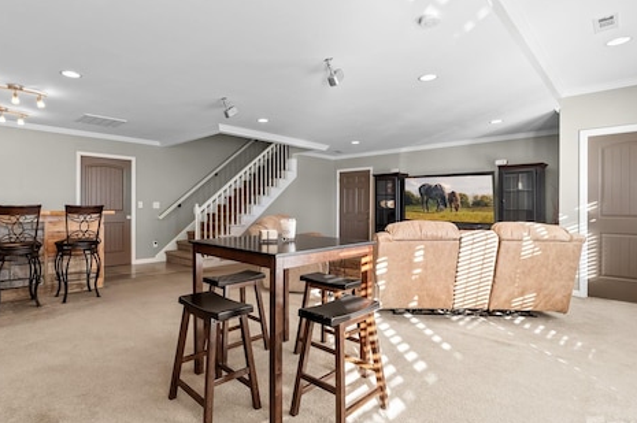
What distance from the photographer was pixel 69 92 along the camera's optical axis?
4077mm

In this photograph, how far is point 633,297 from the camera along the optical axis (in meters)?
4.57

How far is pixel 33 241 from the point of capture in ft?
12.8

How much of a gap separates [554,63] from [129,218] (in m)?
6.72

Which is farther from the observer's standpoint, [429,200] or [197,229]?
[429,200]

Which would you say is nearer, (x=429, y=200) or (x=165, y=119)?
(x=165, y=119)

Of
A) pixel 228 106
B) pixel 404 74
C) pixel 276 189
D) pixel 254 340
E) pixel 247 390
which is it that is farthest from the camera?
pixel 276 189

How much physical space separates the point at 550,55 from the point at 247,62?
295 centimetres

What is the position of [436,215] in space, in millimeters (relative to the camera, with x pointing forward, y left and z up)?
(7913, -2356, -75)

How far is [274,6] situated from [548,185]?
6.15 metres

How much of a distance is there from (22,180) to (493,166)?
8144 millimetres

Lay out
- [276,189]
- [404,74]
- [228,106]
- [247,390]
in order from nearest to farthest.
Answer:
[247,390], [404,74], [228,106], [276,189]

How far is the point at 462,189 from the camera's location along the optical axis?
25.1 feet

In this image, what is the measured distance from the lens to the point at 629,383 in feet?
8.09

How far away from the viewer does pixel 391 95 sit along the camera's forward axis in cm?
464

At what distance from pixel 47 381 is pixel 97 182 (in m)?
4.96

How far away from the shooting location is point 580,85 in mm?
4739

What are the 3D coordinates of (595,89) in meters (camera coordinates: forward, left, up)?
(4.76, -3.27, 1.46)

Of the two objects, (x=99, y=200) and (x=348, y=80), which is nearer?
(x=348, y=80)

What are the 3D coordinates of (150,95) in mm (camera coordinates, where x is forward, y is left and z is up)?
(4263, 1999, 1374)

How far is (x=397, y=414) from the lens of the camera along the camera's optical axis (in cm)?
199

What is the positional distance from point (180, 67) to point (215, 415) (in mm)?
3003

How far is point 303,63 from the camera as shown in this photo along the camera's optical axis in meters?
3.51
